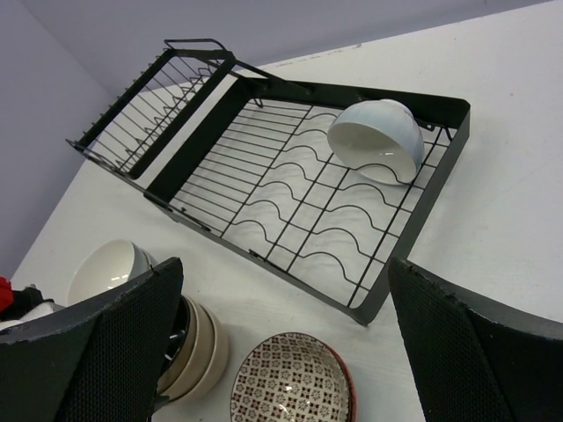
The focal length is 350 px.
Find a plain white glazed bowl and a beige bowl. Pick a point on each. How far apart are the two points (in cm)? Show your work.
Plain white glazed bowl: pixel (376, 144), depth ~ 42.9 cm
Beige bowl: pixel (192, 373), depth ~ 34.7 cm
Offset across the image ~ 32.2 cm
Depth offset = 42.9 - 34.7 = 8.2 cm
Total distance = sqrt(offset across the image**2 + depth offset**2) = sqrt(32.2**2 + 8.2**2) = 33.2 cm
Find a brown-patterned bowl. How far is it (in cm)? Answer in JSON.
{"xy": [292, 380], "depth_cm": 35.3}
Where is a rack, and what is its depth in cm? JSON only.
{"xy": [257, 180], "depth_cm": 53.9}
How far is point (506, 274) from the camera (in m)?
0.35
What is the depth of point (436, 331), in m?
0.10
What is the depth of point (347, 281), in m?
0.40
